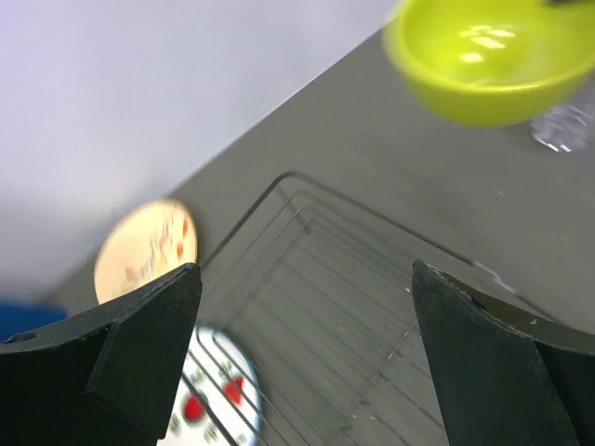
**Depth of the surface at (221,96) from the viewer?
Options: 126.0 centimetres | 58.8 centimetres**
58.8 centimetres

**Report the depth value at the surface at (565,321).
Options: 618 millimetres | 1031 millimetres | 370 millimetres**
370 millimetres

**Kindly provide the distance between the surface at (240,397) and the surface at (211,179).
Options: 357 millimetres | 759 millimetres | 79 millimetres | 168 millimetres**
357 millimetres

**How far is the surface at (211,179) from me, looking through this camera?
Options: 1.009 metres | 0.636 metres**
0.636 metres

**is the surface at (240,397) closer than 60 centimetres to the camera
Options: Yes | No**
Yes

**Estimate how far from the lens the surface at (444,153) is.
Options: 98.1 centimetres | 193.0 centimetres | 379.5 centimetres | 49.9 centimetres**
49.9 centimetres

